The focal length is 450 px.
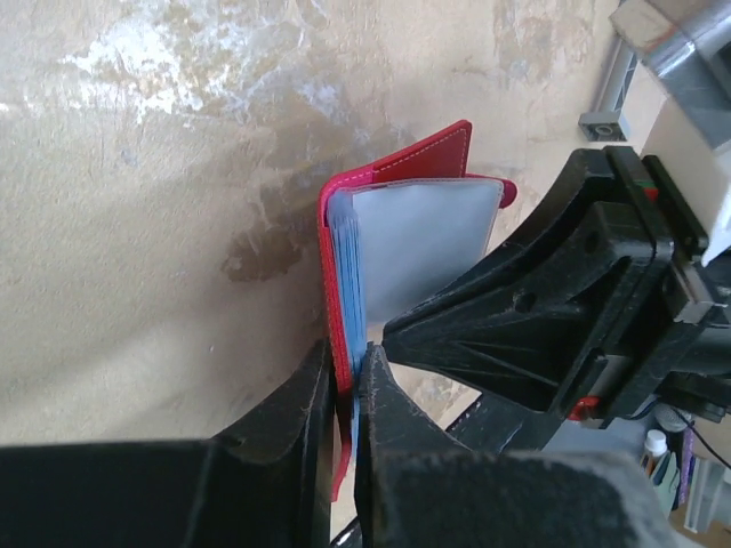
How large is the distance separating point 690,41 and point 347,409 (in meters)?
0.124

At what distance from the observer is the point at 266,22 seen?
174mm

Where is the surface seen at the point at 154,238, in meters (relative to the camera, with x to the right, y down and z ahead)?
(-0.080, -0.015, 0.163)

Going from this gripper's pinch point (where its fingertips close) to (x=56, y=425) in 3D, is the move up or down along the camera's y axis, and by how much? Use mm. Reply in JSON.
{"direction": "down", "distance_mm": 27}

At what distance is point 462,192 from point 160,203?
0.113m

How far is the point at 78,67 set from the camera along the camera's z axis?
0.137 metres

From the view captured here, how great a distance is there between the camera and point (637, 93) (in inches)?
17.34

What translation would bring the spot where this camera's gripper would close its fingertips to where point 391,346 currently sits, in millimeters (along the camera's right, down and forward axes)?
(17, 7, 56)

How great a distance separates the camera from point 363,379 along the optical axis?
113 mm

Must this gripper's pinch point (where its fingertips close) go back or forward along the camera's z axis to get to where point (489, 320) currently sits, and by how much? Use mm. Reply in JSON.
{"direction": "forward", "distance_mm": 25}

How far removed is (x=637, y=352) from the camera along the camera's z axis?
0.153m

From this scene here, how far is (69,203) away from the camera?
0.467ft

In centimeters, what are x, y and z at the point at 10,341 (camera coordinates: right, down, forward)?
(-11.5, 2.0, 14.0)

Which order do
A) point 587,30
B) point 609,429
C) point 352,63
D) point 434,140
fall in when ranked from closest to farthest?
point 434,140
point 352,63
point 587,30
point 609,429

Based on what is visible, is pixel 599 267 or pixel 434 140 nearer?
pixel 599 267

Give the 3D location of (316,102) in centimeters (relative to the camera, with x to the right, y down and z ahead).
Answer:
(-2.5, -7.8, 19.7)

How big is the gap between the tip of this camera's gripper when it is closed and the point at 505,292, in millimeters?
67

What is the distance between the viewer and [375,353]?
12.9cm

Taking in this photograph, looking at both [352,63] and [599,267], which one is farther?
[352,63]

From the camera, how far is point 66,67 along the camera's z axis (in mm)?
135

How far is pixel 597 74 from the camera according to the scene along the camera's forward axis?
1.224 feet

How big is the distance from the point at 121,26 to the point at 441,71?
16.1 centimetres

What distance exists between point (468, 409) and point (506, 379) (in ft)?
0.509

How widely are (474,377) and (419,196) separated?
8.6cm

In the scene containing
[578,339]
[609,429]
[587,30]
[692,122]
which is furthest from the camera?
[609,429]

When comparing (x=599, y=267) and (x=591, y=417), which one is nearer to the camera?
(x=599, y=267)
